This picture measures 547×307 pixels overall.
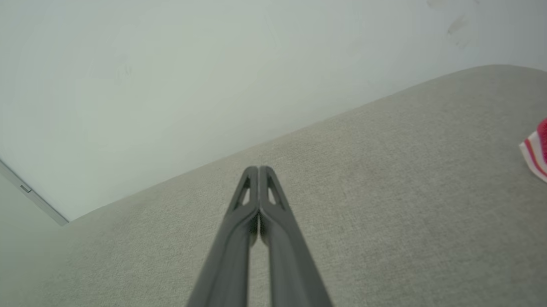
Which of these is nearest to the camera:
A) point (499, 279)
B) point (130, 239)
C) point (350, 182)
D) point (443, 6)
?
point (499, 279)

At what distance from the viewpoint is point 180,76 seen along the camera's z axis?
629mm

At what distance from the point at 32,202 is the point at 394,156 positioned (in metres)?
1.20

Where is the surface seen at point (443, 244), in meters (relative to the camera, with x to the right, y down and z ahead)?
(0.132, 0.071, 0.193)

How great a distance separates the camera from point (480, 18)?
0.56 metres

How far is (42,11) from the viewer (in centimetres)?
56.3

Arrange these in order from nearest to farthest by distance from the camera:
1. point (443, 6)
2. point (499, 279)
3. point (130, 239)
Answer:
point (499, 279) → point (130, 239) → point (443, 6)

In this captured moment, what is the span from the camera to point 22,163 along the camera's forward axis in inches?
30.56

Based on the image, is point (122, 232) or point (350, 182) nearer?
point (350, 182)

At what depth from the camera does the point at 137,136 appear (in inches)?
28.12

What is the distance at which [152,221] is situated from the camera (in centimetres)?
39.0

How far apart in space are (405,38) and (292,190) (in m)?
0.49

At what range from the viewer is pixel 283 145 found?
0.45 metres

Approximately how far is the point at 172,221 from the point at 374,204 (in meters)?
0.29

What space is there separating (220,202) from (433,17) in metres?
0.61

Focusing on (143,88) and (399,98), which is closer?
(399,98)

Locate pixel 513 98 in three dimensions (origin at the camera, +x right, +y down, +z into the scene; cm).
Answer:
(29.3, -6.7, 30.7)

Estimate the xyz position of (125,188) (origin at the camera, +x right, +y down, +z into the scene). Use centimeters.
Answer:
(-51.4, 12.1, 80.6)

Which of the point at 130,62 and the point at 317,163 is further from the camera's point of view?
the point at 130,62

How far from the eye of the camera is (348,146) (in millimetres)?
356

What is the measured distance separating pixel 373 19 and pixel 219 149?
0.51 meters

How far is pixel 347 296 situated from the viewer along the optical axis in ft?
0.61

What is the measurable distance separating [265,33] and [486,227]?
550mm
